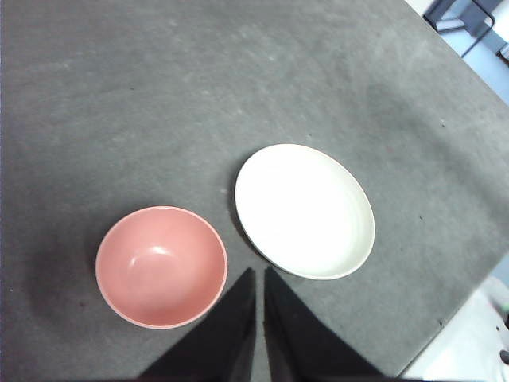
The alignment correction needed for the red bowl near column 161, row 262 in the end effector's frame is 11.0 cm to the left and 14.1 cm down.
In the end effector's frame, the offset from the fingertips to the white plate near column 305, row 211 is 6.1 cm to the right, 13.1 cm down and 35.8 cm forward.
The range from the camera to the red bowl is 39.8 cm.
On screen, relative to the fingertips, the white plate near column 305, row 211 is higher.
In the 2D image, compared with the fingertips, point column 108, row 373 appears lower.
